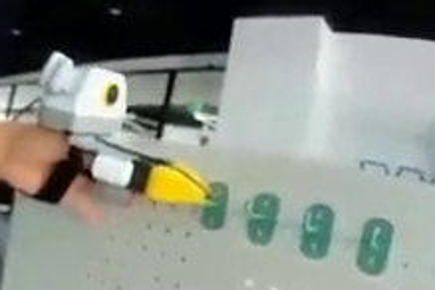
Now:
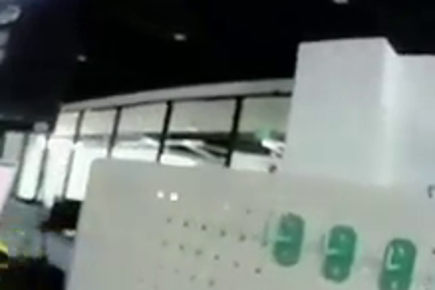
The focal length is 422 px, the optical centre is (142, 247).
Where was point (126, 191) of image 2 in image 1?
hidden
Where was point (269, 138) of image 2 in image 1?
[201, 111]
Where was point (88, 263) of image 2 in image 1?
[25, 236]
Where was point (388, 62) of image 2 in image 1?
[323, 40]
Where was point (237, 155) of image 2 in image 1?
[168, 128]
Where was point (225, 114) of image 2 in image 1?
[158, 87]
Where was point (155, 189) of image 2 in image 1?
hidden
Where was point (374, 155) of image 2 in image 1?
[307, 130]
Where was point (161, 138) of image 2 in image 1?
hidden
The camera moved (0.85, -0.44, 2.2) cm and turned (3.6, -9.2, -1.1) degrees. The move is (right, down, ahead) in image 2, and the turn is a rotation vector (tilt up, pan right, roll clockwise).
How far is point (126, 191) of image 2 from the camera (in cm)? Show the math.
In image 1: hidden, so can't triangulate
Depth by eye ≈ 53.5 cm
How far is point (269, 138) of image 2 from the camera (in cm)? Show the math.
In image 1: (201, 111)
Lens distortion: too large to triangulate
Depth by eye ≈ 373.8 cm
